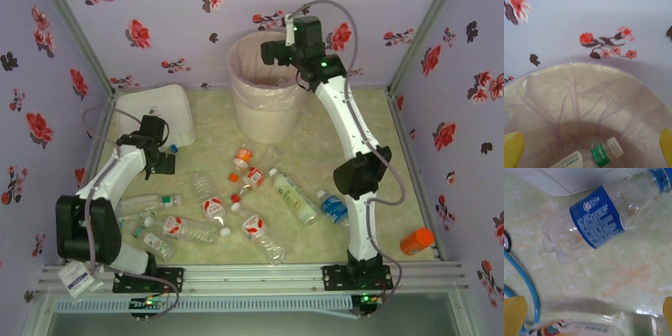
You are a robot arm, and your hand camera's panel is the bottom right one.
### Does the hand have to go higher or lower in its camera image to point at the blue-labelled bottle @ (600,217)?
Up.

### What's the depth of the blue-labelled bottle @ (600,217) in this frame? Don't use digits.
Five inches.

